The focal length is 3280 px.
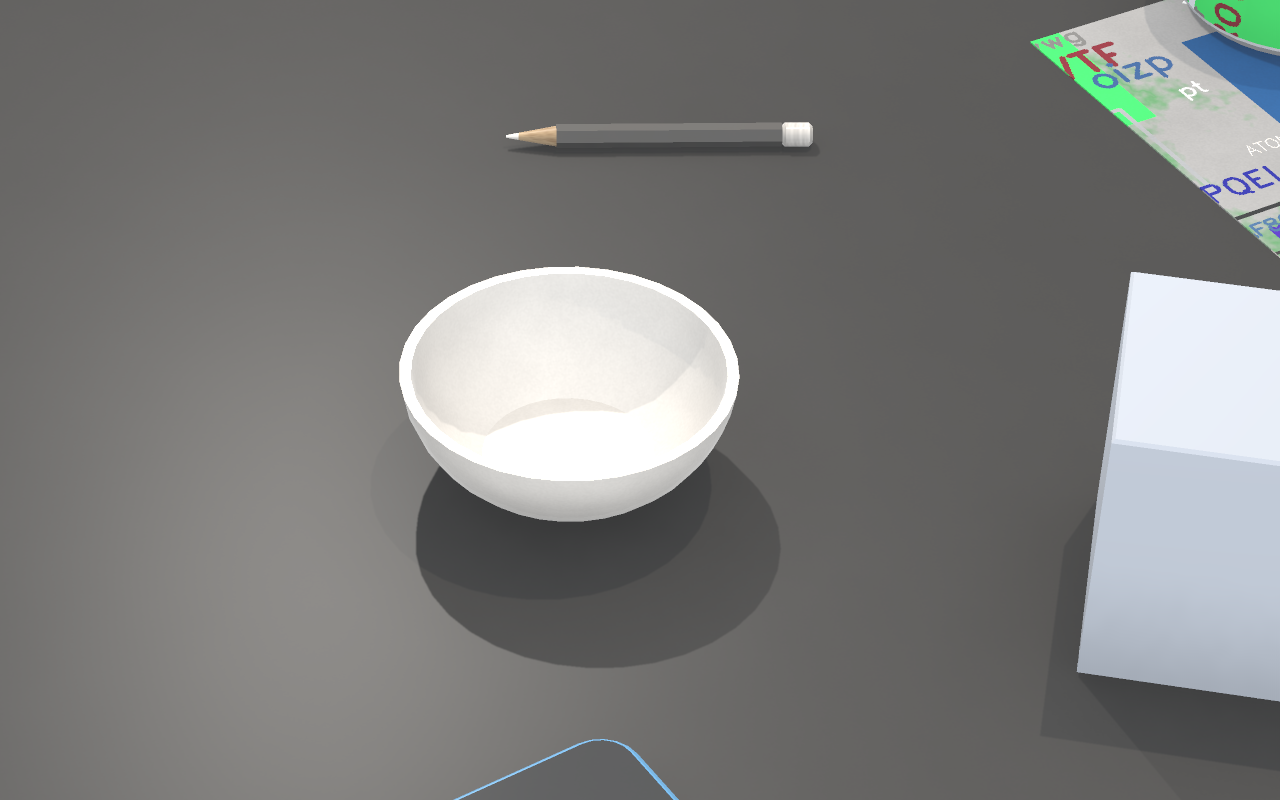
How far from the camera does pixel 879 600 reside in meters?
0.820

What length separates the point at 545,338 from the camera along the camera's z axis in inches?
34.39

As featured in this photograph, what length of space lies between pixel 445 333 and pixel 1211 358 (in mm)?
203

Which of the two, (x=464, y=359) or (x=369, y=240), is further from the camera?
(x=369, y=240)

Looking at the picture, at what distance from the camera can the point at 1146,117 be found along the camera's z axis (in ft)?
3.236

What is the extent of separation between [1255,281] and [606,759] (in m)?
0.270

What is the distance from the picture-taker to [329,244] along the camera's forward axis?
3.046 ft

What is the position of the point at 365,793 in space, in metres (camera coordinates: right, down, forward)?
(-0.064, 0.092, 0.765)

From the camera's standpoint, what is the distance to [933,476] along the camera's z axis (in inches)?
33.75

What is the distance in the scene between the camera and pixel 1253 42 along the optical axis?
3.314 feet

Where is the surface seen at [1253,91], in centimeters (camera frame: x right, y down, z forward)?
(18.7, -9.4, 99.9)

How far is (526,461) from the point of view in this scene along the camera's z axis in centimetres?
85.2

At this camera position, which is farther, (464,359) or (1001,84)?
(1001,84)

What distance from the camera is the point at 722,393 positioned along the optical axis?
2.757 feet

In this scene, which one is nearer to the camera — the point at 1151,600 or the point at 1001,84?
the point at 1151,600

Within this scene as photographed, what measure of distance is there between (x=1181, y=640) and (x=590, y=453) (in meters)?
0.164
